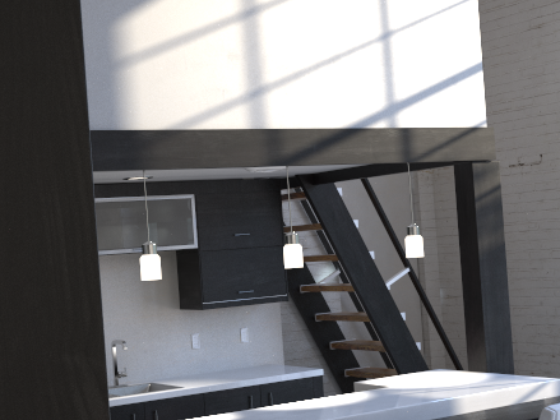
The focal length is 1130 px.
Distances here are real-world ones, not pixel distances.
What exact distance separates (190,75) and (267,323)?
10.9ft

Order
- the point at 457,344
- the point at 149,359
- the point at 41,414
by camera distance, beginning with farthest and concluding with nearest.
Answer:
the point at 457,344, the point at 149,359, the point at 41,414

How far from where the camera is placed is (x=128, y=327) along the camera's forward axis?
793 centimetres

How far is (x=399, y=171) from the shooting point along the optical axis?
741cm

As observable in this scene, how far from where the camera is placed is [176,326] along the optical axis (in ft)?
26.7

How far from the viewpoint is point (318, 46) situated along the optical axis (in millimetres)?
6118

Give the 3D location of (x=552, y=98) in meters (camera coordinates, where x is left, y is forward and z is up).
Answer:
(-2.12, 8.94, 0.86)

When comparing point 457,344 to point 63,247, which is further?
point 457,344

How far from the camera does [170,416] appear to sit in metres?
7.33

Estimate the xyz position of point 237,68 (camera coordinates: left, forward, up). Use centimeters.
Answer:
(22, 582, 73)

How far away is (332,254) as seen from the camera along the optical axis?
8.68m

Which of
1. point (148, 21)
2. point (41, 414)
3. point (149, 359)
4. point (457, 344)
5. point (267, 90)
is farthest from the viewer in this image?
point (457, 344)

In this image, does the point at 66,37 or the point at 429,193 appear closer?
the point at 66,37

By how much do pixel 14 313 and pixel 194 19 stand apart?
473cm

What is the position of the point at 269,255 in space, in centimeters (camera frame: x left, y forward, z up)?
(8, 824, -34)

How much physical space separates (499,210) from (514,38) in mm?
2891

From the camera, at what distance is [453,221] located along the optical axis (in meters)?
9.92

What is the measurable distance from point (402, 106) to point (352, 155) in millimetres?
478

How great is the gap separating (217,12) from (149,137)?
0.78 metres

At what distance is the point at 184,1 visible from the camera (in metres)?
5.67

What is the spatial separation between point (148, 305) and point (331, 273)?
75.9 inches

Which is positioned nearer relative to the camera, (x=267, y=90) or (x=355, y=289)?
(x=267, y=90)

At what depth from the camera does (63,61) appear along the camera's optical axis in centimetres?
113
